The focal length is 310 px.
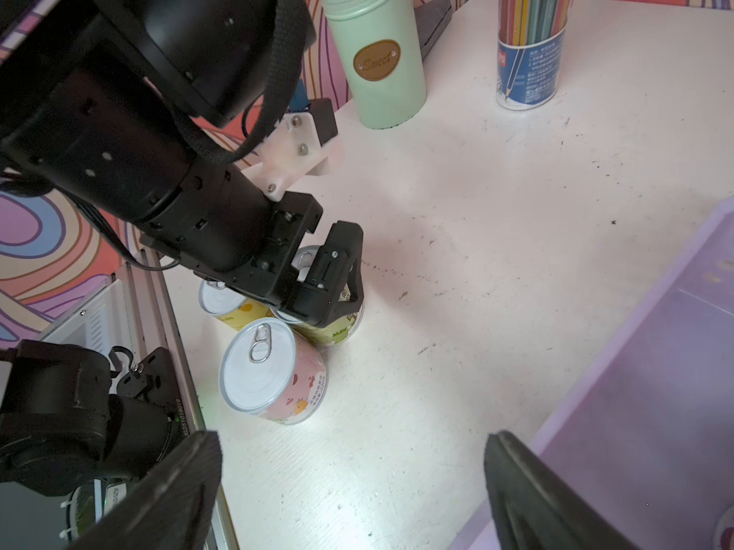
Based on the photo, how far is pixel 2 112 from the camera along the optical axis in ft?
0.330

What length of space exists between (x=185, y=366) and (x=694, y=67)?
0.638 metres

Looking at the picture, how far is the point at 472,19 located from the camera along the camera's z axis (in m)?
0.516

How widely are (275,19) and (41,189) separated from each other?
5.32 inches

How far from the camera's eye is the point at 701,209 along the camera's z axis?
0.872 ft

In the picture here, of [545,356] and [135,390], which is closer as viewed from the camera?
[545,356]

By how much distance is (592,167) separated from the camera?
0.316 metres

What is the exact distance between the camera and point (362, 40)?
14.23 inches

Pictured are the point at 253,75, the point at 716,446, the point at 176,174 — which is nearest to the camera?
the point at 253,75

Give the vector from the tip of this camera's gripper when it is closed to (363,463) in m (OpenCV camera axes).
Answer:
(-0.001, 0.092, 0.155)

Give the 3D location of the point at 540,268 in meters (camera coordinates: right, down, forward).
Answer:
(0.156, -0.005, 0.282)

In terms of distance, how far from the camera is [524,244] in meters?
0.298

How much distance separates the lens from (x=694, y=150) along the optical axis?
292 millimetres

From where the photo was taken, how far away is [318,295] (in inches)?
7.49

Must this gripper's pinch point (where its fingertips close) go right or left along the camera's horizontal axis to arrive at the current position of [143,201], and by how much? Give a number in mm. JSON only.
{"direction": "left", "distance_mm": 101}

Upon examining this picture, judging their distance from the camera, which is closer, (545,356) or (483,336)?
(545,356)

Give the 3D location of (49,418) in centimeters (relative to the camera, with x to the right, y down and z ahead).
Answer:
(-21.9, 9.3, 20.5)

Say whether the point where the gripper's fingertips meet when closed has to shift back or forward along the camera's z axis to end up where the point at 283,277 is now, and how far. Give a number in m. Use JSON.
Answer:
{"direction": "forward", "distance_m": 0.088}

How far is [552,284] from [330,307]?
0.660 ft

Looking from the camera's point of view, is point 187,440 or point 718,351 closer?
point 187,440

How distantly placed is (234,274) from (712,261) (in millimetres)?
316

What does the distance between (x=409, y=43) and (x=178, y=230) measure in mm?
367

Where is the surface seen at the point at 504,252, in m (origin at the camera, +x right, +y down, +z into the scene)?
(0.132, -0.020, 0.301)

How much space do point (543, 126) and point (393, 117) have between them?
0.619ft

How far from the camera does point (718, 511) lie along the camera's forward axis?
0.183 m

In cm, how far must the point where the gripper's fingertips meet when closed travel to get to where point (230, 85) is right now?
13.2

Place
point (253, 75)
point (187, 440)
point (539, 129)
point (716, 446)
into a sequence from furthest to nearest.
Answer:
1. point (539, 129)
2. point (716, 446)
3. point (253, 75)
4. point (187, 440)
